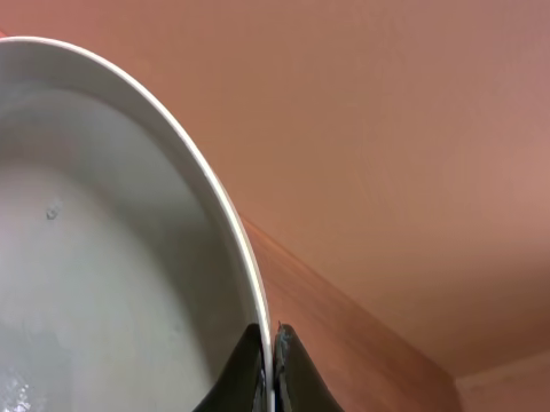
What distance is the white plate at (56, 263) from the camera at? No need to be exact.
0.12 m

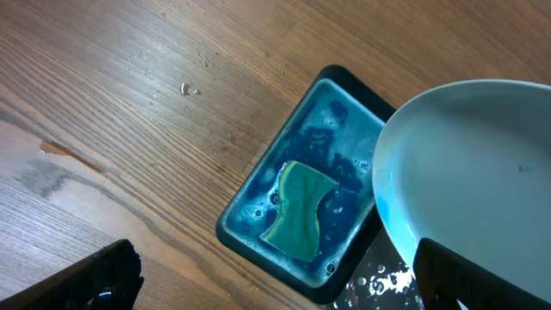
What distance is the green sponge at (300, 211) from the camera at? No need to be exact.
0.37 m

